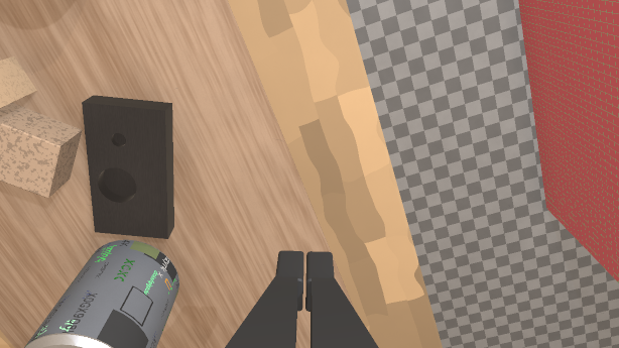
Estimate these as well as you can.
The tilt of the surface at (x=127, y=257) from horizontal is 90°.
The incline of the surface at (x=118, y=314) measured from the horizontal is 90°.
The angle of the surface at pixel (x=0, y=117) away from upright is 1°.
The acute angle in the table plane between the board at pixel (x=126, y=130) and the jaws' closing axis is 85°.
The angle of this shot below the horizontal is 66°.
